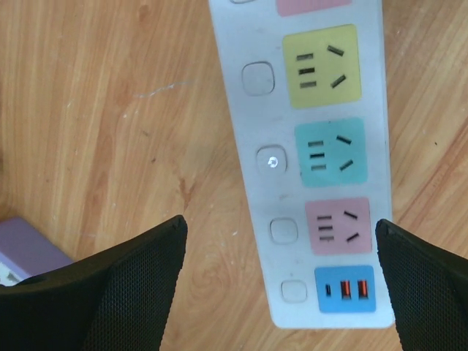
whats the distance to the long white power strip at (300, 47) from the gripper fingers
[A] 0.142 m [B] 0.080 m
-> [B] 0.080 m
